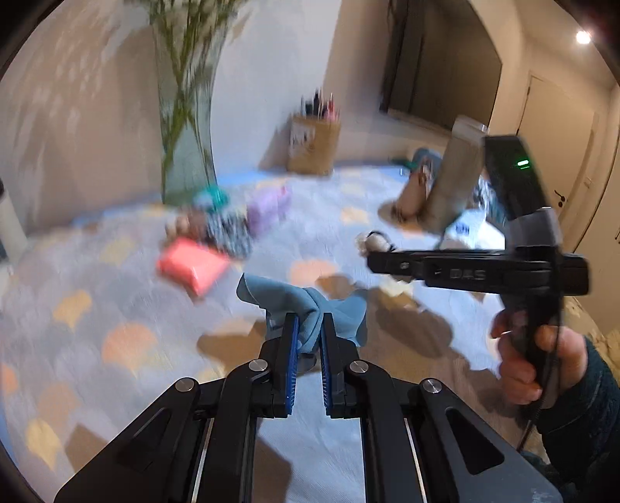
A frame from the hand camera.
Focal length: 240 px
- farther one between the patterned tablecloth near [116, 310] and the blue cloth near [295, 302]: The patterned tablecloth.
- farther one between pixel [159, 285] and the checked cloth near [221, 228]: The checked cloth near [221, 228].
- farther one between pixel [338, 276] and pixel [417, 381]: Pixel [338, 276].
- farther one between pixel [167, 102] and pixel [444, 200]: Pixel [444, 200].
- farther one between pixel [154, 93] and pixel [354, 460]: Pixel [154, 93].
- spatial distance the blue cloth near [295, 302] to the checked cloth near [221, 228]: 14.9 cm.
- spatial distance the patterned tablecloth near [116, 310] to pixel [417, 381]: 27.6 cm.
